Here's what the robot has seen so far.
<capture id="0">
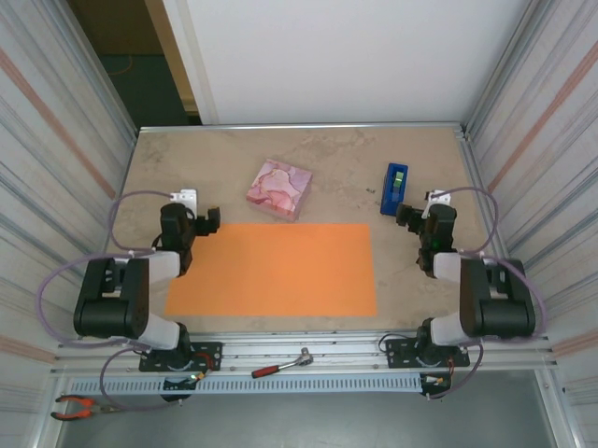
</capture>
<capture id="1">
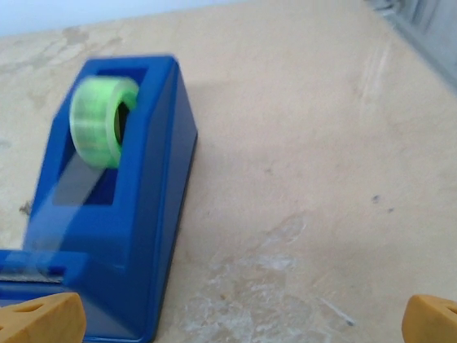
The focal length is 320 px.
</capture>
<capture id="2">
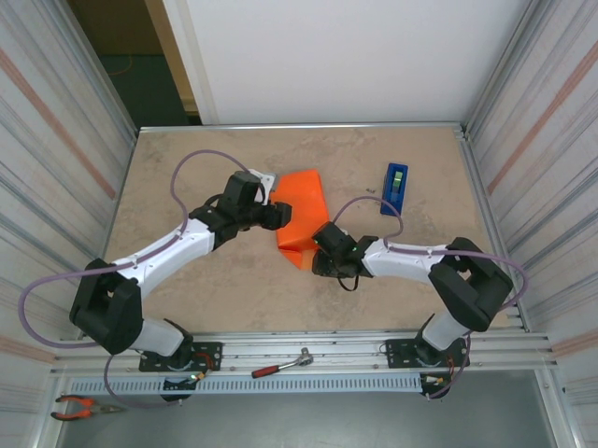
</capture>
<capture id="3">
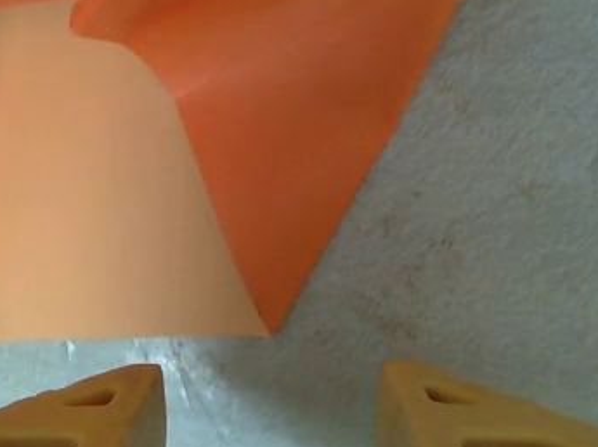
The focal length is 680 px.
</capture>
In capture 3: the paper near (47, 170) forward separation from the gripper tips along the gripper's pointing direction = 30 millimetres
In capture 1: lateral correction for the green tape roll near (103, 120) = left 64 millimetres
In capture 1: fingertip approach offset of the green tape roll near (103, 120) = 75 millimetres
